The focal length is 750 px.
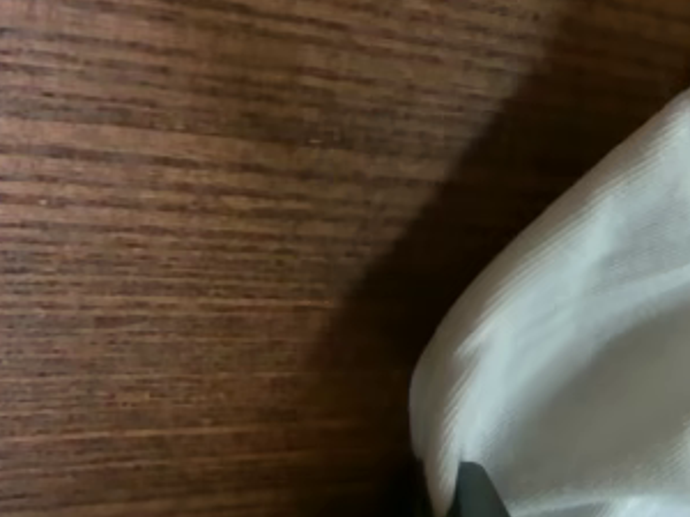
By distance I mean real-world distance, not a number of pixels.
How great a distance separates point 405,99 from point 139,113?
3.0cm

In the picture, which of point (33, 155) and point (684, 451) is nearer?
point (33, 155)

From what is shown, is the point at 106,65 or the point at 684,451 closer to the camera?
the point at 106,65

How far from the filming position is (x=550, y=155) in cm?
9.6

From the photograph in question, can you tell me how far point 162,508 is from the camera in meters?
0.094

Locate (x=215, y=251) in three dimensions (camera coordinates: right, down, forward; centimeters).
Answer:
(-1.4, -0.1, 8.8)

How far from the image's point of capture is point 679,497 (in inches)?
4.27

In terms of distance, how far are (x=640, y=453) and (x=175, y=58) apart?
8.1 cm

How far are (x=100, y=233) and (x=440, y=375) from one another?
0.142ft

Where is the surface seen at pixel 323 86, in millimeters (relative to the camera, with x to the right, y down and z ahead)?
(-2, -20, 86)

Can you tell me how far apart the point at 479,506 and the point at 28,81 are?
0.208 feet

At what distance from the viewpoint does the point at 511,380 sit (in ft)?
0.322

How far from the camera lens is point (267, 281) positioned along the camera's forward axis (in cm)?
9.0

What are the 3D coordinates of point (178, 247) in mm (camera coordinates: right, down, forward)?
(-18, -1, 87)

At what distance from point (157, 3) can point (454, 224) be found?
0.043 metres

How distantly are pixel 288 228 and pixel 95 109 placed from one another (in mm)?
24

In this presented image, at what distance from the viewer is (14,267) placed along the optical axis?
0.083 metres

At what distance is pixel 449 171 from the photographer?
0.093 metres

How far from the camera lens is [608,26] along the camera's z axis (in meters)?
0.093

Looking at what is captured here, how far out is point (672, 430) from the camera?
104mm
